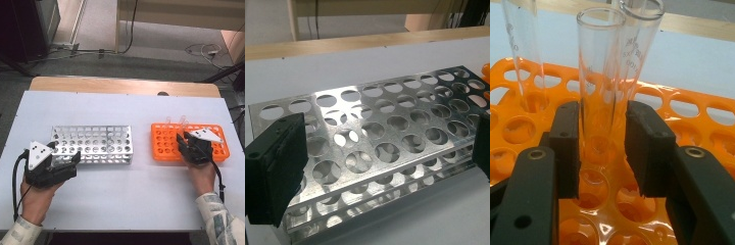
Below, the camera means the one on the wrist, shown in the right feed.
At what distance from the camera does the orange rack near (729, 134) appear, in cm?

13.6 cm

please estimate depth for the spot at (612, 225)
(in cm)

9.4 cm

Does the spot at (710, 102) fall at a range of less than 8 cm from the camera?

nope

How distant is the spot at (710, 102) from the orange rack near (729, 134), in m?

0.025 m

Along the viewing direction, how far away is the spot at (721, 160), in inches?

4.9 in

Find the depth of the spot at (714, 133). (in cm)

13.6 cm

